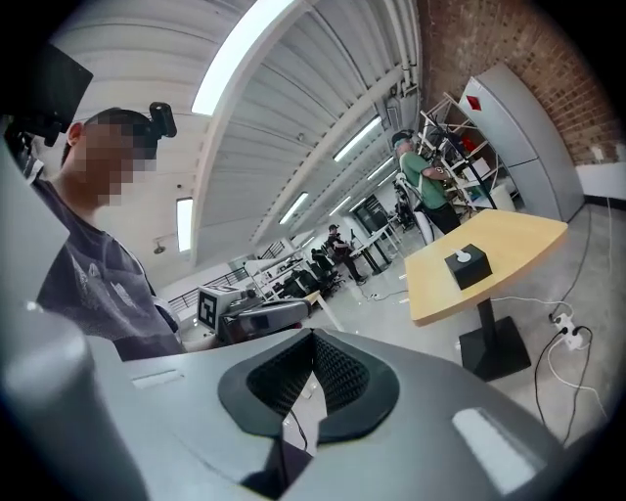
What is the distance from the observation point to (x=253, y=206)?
3085 mm

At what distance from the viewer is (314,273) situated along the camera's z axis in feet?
15.381

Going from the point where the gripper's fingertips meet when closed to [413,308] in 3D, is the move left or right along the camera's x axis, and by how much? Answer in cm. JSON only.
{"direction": "right", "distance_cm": 35.9}

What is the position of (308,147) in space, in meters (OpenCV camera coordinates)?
(-0.079, -2.028, 2.416)

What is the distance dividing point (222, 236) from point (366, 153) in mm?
4486

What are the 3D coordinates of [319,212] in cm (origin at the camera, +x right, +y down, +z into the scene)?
(22.4, -142.8, 489.8)

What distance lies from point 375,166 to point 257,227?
4.486 meters

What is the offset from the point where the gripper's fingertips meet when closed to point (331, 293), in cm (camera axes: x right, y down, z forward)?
(58.9, 116.5, 447.3)

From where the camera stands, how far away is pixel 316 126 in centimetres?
203.8

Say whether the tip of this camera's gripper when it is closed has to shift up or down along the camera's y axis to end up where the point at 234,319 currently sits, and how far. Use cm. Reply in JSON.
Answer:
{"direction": "down", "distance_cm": 5.2}

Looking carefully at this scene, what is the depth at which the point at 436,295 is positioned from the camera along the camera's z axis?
1.332 ft

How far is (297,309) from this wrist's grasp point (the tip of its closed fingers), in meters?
0.105

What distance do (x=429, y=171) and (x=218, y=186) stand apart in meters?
2.728

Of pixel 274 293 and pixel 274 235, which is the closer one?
pixel 274 293

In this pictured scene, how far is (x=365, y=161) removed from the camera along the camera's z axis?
13.574 ft

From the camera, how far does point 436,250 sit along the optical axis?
659mm

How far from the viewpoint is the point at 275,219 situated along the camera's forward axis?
3.884m

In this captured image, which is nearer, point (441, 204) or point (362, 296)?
point (441, 204)

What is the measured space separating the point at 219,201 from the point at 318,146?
6.873 ft

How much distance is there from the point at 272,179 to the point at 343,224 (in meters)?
3.004

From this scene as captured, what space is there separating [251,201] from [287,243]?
2.012 m

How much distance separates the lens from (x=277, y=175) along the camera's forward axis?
2.677 m

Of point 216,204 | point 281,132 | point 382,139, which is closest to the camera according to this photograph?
point 281,132

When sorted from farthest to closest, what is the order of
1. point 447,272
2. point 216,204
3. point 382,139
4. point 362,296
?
1. point 382,139
2. point 362,296
3. point 216,204
4. point 447,272

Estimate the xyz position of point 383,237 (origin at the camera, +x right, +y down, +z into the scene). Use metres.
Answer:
(2.492, -0.613, 4.850)

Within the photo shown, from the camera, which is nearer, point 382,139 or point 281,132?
point 281,132

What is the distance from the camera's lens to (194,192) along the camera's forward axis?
1622 mm
